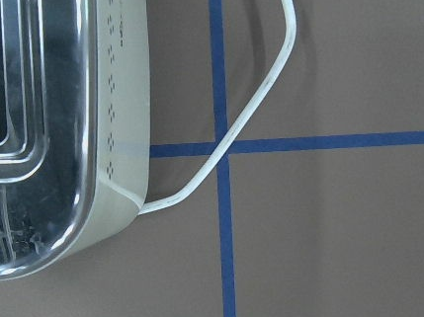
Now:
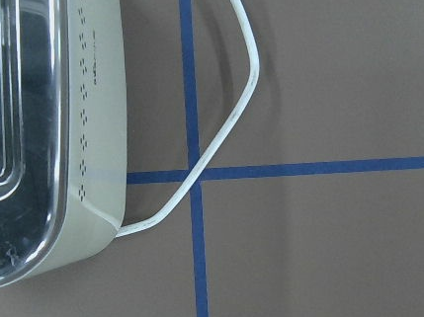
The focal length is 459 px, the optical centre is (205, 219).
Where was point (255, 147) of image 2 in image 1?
[288, 118]
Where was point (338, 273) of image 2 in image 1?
[374, 253]
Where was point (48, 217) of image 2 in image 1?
[76, 200]
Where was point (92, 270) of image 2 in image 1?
[113, 248]
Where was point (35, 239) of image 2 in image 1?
[61, 224]
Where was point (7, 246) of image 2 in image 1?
[30, 232]
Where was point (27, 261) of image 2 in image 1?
[52, 248]
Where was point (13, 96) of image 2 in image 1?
[34, 59]
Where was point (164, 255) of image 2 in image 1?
[189, 233]
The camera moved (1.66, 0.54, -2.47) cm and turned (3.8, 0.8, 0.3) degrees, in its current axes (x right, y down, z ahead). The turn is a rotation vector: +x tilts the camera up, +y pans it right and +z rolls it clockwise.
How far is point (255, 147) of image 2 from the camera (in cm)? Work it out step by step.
Match in image 1: (288, 118)
Lens distortion: small
With the camera's turn undone = (288, 118) rotated by (-3.8, -0.8, -0.3) degrees = (280, 149)
Shift in x = 280 - 255 = 25 px
Pixels from centre = 280 - 205 = 75 px
Depth = (focal length * move right - pixels from centre * move ahead) / shift = (459 * 1.66 - 75 * (-2.47)) / 25 = (761.94 - (-185.25)) / 25 = 947.19 / 25 = 37.9 cm
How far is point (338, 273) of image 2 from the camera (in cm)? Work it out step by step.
Match in image 1: (374, 253)
Lens distortion: small
With the camera's turn undone = (374, 253) rotated by (-3.8, -0.8, -0.3) degrees = (368, 283)
Shift in x = 368 - 338 = 30 px
Pixels from centre = 368 - 205 = 163 px
Depth = (focal length * move right - pixels from centre * move ahead) / shift = (459 * 1.66 - 163 * (-2.47)) / 30 = (761.94 - (-402.61)) / 30 = 1164.55 / 30 = 38.8 cm
